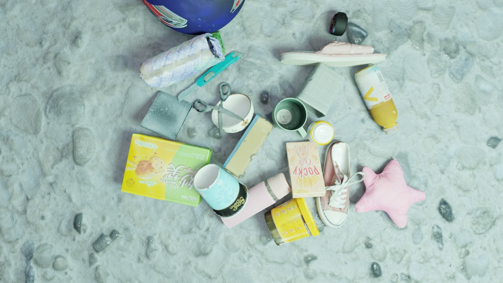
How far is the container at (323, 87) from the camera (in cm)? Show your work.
Edge pixels: (332, 69), (308, 111)
Physical size ≈ 13.1 cm
Size in pixels = √((332 − 308)² + (111 − 69)²) = 48 px
Focal length ≈ 360 px
Depth = focal length × physical size ÷ size in pixels = 360 × 13.1 ÷ 48 = 98.2 cm
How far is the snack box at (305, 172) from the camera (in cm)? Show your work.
Edge pixels: (302, 141), (309, 197)
Physical size ≈ 14.8 cm
Size in pixels = √((309 − 302)² + (197 − 141)²) = 56 px
Depth = focal length × physical size ÷ size in pixels = 360 × 14.8 ÷ 56 = 95.1 cm
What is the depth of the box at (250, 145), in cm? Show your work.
Edge pixels: (265, 119), (230, 173)
Physical size ≈ 17.0 cm
Size in pixels = √((265 − 230)² + (173 − 119)²) = 64 px
Depth = focal length × physical size ÷ size in pixels = 360 × 17.0 ÷ 64 = 95.6 cm
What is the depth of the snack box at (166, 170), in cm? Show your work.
Edge pixels: (129, 145), (209, 163)
Physical size ≈ 21.8 cm
Size in pixels = √((209 − 129)² + (163 − 145)²) = 82 px
Depth = focal length × physical size ÷ size in pixels = 360 × 21.8 ÷ 82 = 95.7 cm
